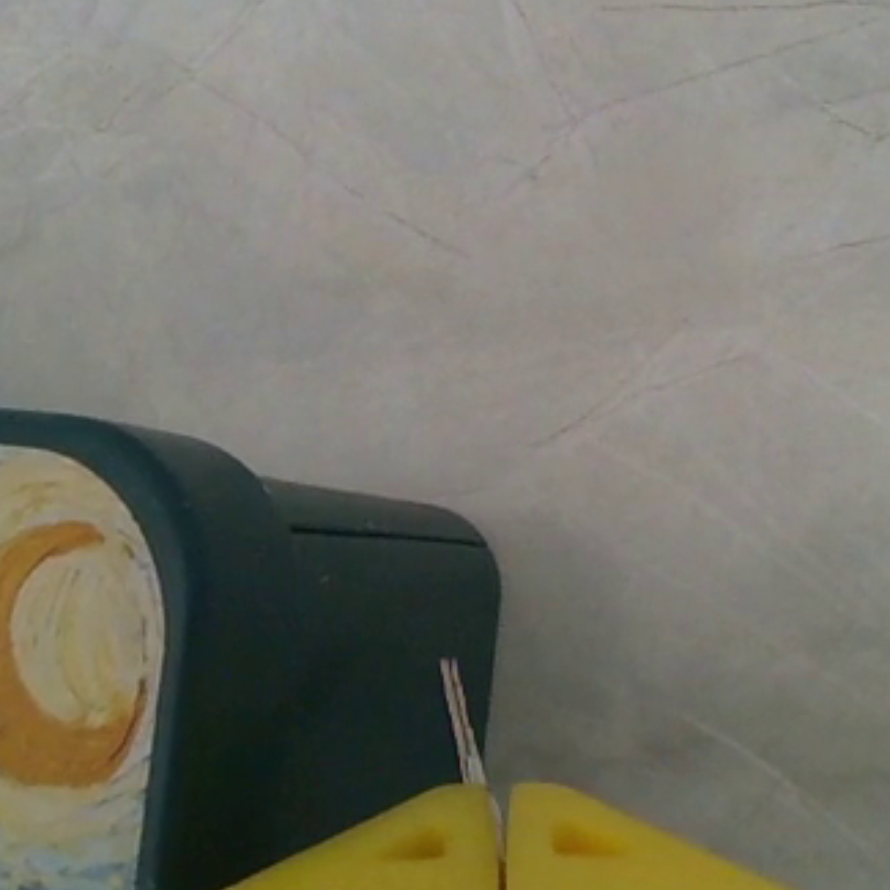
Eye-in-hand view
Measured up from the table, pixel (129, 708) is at 7 centimetres.
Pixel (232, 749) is 7 centimetres above the table.
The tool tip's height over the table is 5 centimetres.
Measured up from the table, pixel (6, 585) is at 7 centimetres.
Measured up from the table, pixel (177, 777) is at 7 centimetres.
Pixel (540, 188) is 0 centimetres above the table.
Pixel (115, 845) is 7 centimetres above the table.
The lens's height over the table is 14 centimetres.
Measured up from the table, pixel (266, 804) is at 6 centimetres.
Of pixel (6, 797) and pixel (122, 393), pixel (6, 797) is higher.
